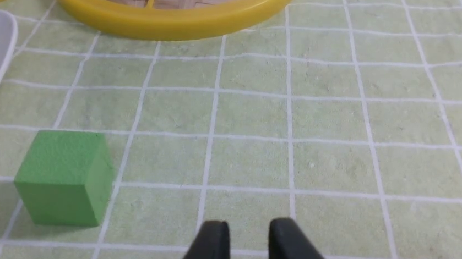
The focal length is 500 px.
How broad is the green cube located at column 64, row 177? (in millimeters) In reality, the green cube located at column 64, row 177 is 52 millimeters wide.
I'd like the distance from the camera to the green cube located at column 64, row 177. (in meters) Relative to the camera, the green cube located at column 64, row 177 sits at a depth of 0.238 meters.
